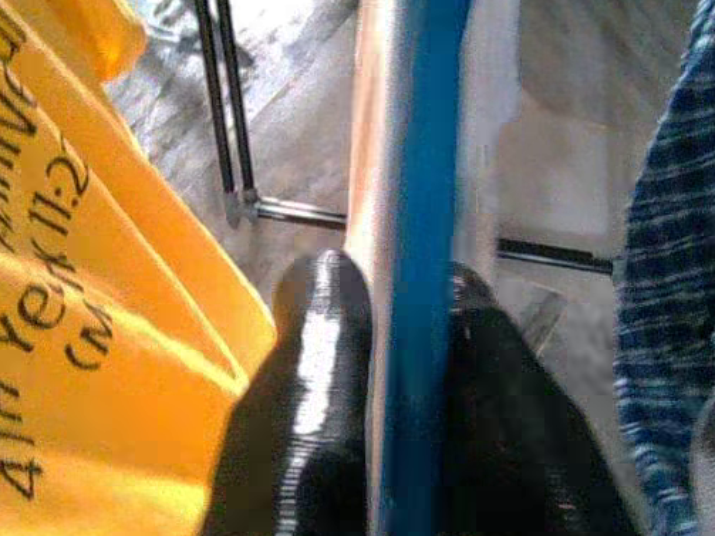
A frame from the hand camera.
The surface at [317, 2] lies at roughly 108 centimeters from the camera.
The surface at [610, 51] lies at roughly 97 centimeters from the camera.
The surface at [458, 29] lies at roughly 8 centimeters from the camera.
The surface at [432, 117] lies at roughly 8 centimeters from the camera.
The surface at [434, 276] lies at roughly 7 centimeters from the camera.
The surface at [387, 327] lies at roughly 7 centimeters from the camera.
